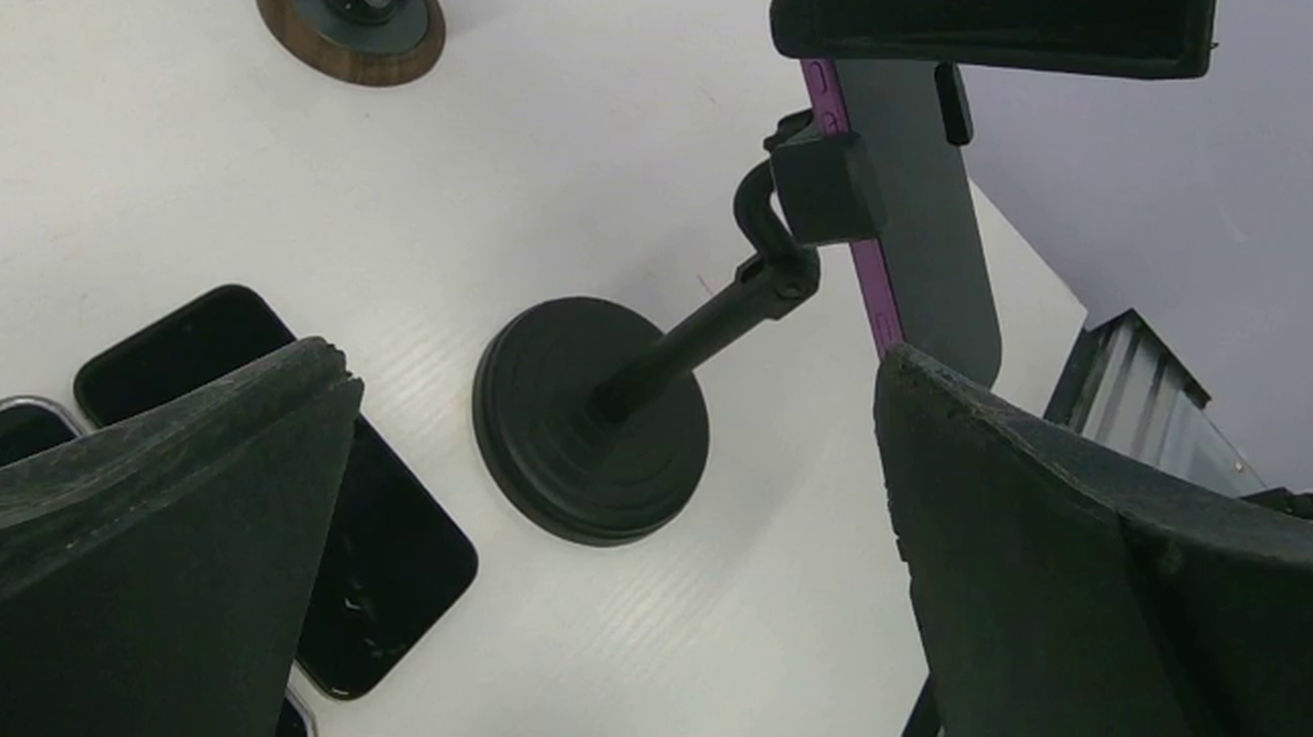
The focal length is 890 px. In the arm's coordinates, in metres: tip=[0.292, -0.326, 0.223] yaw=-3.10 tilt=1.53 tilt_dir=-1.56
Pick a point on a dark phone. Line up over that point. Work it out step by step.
Dark phone: pixel (23, 426)
Going straight down, the gripper lands at: (318, 626)
Offset right in the picture: about -0.105 m
Offset up in the picture: about 0.043 m
Picture right, in the arm's axes = (cos(yaw), sin(yaw)) = (cos(-3.10), sin(-3.10)) = (-0.999, -0.042)
Picture up, in the arm's axes = (-sin(yaw), cos(yaw)) = (0.042, -0.999)
Move = offset right * picture right + offset up * picture up = -0.105 * (-0.999, -0.042) + 0.043 * (0.042, -0.999) = (0.107, -0.039) m
New position = tip + move = (0.292, -0.326) + (0.107, -0.039) = (0.399, -0.365) m
Length of the move = sqrt(0.107^2 + (-0.039)^2) = 0.114 m
Lined up before the move (within 0.02 m)? 0.114 >= 0.02, so no
